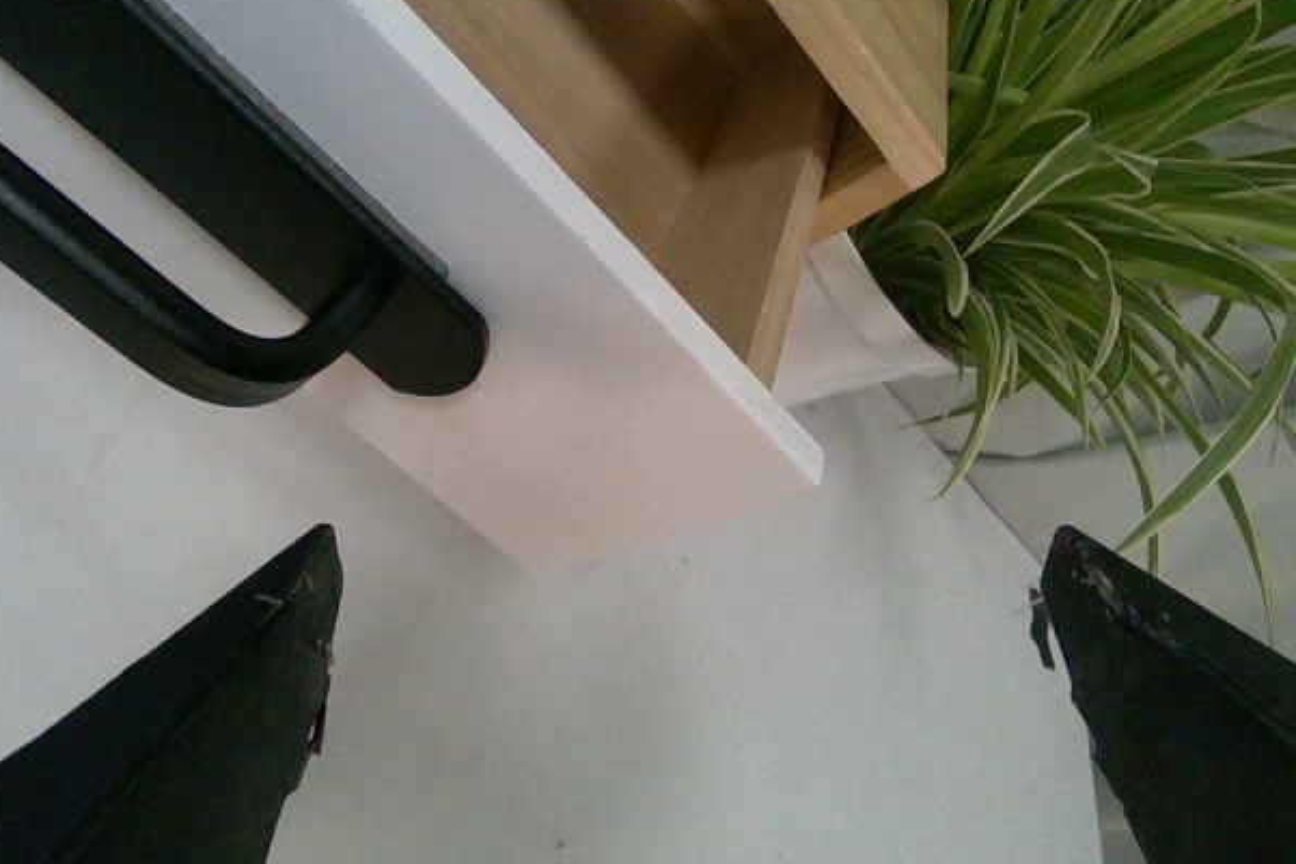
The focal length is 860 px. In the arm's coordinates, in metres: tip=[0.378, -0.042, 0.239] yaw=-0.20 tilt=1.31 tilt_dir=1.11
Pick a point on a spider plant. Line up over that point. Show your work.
Spider plant: at (1081, 156)
Where the gripper would land: (68, 807)
Offset right in the image ~ 0.157 m
Offset up in the image ~ 0.178 m
Image right, in the arm's axes = (cos(yaw), sin(yaw)) = (cos(-0.20), sin(-0.20)) = (0.980, -0.199)
Image up, in the arm's axes = (-sin(yaw), cos(yaw)) = (0.199, 0.980)
Move = offset right * image right + offset up * image up = 0.157 * (0.980, -0.199) + 0.178 * (0.199, 0.980) = (0.189, 0.143) m
Target = tip + move = (0.378, -0.042) + (0.189, 0.143) = (0.567, 0.101) m
Distance to move = sqrt(0.189**2 + 0.143**2) = 0.237 m
Lined up already (within 0.02 m)? 0.237 >= 0.02, so no
